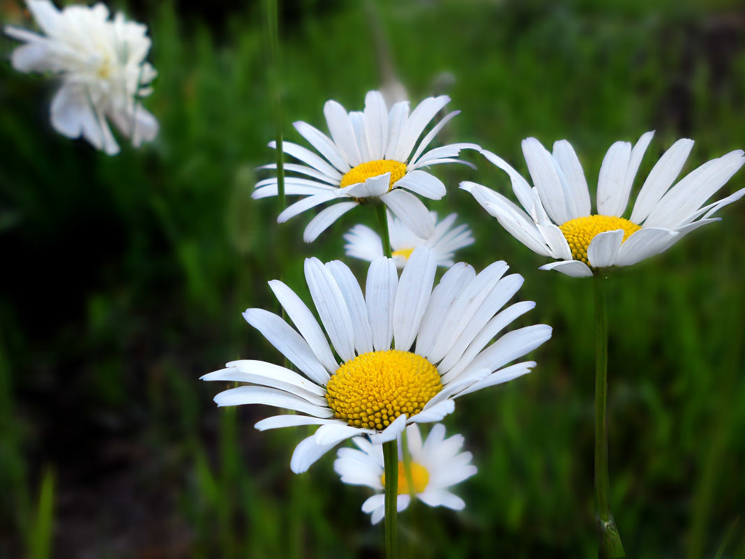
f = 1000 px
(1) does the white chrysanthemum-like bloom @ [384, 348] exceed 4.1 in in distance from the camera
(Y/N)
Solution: Y
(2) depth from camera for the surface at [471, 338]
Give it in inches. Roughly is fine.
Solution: 6
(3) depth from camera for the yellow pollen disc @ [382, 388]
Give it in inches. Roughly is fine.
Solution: 6
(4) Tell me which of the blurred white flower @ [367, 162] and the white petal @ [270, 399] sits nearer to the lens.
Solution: white petal
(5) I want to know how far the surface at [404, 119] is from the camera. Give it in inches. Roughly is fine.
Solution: 7
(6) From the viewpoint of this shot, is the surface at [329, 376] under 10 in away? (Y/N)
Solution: Y
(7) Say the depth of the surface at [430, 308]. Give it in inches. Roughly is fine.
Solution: 7
